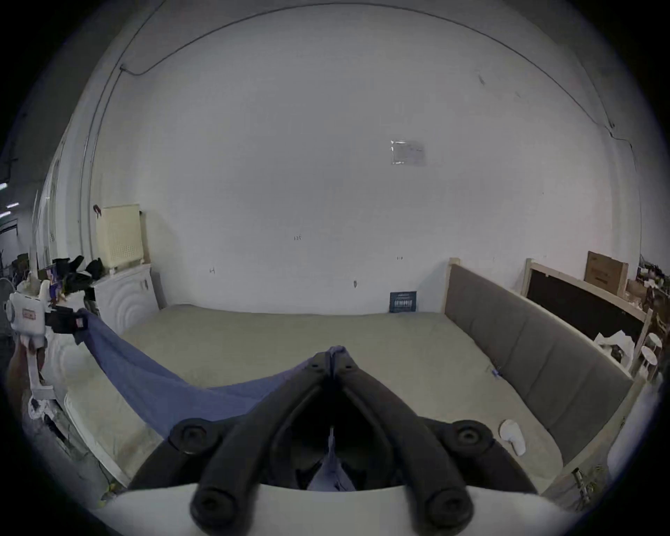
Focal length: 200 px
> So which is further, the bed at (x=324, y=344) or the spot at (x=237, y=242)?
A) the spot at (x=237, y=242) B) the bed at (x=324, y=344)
A)
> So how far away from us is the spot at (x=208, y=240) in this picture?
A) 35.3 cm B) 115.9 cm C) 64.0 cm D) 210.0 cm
B)
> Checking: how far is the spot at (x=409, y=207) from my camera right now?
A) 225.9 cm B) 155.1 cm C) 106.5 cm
C)
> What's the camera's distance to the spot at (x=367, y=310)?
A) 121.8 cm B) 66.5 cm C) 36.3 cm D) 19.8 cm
A)
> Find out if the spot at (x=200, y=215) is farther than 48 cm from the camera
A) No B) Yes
B)
